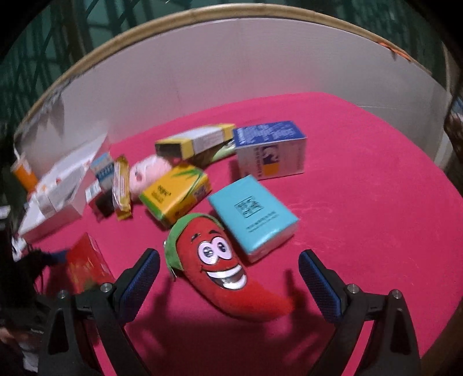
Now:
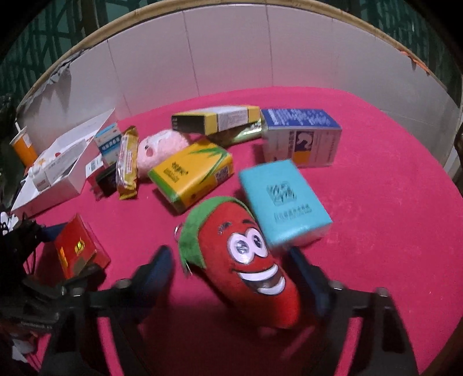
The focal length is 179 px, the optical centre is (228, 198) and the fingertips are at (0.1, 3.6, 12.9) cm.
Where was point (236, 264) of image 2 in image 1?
[204, 266]
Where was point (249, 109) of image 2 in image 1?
[224, 129]
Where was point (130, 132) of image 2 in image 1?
[121, 160]
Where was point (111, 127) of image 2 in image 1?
[104, 156]
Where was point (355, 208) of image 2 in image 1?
[326, 209]
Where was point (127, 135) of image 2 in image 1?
[119, 164]
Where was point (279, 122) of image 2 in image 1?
[246, 141]
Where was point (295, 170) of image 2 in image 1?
[258, 185]
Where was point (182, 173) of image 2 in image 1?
[166, 194]
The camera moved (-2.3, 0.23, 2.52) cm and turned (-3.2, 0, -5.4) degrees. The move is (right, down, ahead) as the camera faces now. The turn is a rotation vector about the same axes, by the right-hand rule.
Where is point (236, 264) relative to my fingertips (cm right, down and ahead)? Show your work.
Same point in image 1: (204, 266)
Lens distortion: small
Corrected for the turn = (204, 266) rotated by (3.2, 0, 5.4) degrees = (199, 252)
Parallax in x = 199 - 236 = -37 px
Pixels from centre = 199 - 228 = -29 px
Depth = (focal length * move right - pixels from centre * move ahead) / parallax = (179 * (-2.3) - (-29) * 2.52) / (-37) = (-411.7 - (-73.08)) / (-37) = -338.62 / (-37) = 9.2 cm
Right of the camera ≈ 0.4 cm
Down from the camera ≈ 3.6 cm
Offset = (right, down, depth) - fingertips = (0.4, 3.6, 9.2) - (0.1, 3.6, 12.9) = (0.3, 0.0, -3.7) cm
Between the fingers? maybe
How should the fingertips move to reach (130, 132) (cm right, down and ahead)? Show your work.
Same point in image 1: (121, 160)
Lens distortion: too large to triangulate
Depth by eye ≈ 17.1 cm
Right of the camera ≈ -11.3 cm
Down from the camera ≈ -7.7 cm
Offset = (right, down, depth) - fingertips = (-11.3, -7.7, 17.1) - (0.1, 3.6, 12.9) = (-11.4, -11.3, 4.2) cm
Between the fingers? no
